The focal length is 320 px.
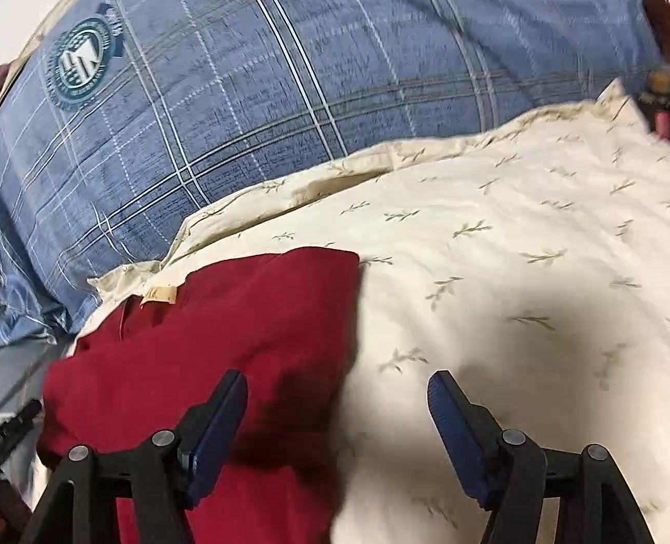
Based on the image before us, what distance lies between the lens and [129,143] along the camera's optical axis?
0.971ft

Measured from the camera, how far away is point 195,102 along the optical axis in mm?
276

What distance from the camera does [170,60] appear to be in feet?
0.831

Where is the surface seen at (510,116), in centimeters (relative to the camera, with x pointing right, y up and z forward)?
(17.8, 16.0, 25.7)

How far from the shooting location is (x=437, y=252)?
0.637 feet

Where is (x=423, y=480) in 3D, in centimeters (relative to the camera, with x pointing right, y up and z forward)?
(3.9, -9.1, 11.2)

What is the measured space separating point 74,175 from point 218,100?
247 mm

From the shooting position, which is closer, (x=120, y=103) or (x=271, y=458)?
(x=271, y=458)

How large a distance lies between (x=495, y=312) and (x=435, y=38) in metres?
0.258

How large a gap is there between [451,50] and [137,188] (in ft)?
1.233

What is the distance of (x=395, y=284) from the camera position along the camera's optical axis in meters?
0.191

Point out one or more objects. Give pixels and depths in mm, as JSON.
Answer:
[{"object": "garment", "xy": [205, 329], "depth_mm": 199}]

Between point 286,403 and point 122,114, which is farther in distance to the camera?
point 122,114

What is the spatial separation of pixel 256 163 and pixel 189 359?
206mm

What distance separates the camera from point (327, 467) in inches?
5.21

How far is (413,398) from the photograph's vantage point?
0.140 meters

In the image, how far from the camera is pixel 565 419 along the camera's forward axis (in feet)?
0.333
